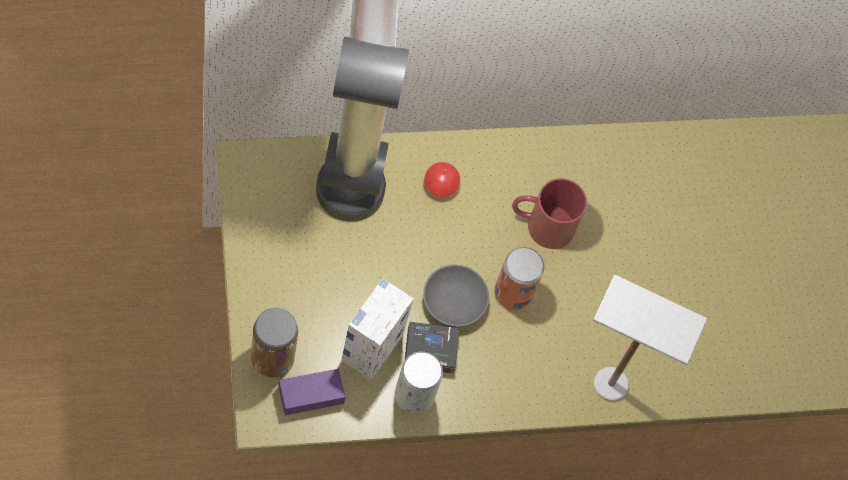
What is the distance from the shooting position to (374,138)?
2.972 m

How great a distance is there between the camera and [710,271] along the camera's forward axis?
3270 mm

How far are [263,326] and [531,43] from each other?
30.65 inches

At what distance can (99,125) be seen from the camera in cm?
407.4

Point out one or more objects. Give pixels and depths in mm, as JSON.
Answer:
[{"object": "can", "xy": [519, 278], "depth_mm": 3092}]

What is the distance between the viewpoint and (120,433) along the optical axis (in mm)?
3813

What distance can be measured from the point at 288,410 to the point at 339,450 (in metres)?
0.800

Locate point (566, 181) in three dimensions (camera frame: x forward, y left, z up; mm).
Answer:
(3189, -237, 97)

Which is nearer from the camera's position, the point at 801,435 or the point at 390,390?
the point at 390,390

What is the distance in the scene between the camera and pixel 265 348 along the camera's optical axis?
9.824 feet

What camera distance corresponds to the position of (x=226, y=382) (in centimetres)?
387.9

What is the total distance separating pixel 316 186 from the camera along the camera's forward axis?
3230 millimetres

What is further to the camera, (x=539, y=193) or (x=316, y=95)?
(x=316, y=95)

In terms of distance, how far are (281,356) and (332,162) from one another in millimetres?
332

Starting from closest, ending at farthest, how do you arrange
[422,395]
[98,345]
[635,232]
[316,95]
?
[422,395]
[635,232]
[316,95]
[98,345]

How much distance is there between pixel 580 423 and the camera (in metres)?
3.135

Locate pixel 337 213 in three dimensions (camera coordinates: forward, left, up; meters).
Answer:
(3.208, 0.145, 0.044)

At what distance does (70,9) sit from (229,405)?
0.969 metres
